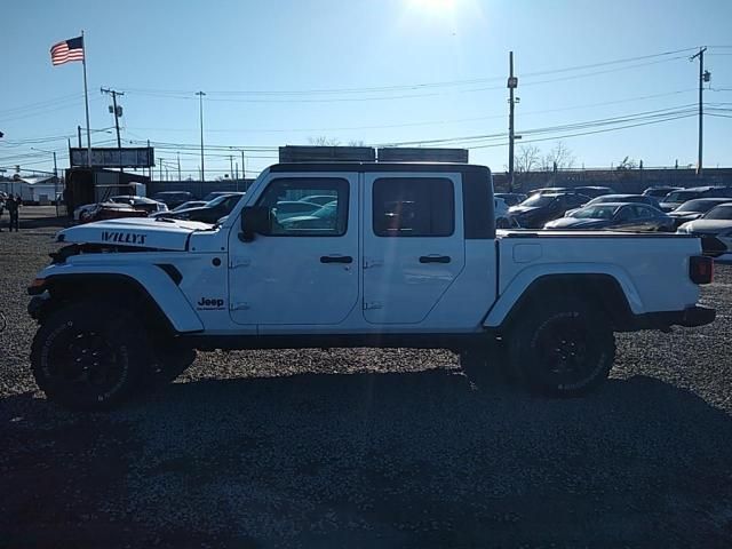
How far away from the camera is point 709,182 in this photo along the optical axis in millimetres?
53438

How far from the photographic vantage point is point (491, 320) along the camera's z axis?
5.53 m

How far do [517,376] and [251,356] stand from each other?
2.93 meters

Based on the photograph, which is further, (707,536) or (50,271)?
(50,271)

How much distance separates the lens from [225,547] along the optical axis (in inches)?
133

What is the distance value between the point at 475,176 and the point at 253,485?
3.16 metres

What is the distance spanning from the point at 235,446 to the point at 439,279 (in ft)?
6.98

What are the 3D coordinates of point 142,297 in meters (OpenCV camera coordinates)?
(-1.84, 0.19, 5.34)

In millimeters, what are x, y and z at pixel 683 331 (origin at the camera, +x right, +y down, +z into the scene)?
(4056, 723, 8289)

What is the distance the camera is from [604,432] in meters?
4.96

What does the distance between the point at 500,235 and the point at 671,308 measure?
164 cm

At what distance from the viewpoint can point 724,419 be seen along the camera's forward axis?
520 cm

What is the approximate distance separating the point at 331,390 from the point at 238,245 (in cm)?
162

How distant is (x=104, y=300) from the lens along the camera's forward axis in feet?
17.6

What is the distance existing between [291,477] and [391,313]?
5.79 feet

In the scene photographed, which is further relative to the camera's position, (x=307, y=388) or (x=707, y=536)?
(x=307, y=388)

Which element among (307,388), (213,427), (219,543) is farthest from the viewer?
(307,388)

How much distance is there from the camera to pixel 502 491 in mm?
4004

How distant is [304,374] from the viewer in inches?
254

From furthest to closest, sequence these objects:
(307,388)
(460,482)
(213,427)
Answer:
1. (307,388)
2. (213,427)
3. (460,482)

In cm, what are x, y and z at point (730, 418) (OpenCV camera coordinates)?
(293, 116, 522)

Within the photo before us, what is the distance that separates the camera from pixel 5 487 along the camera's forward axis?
13.2 feet
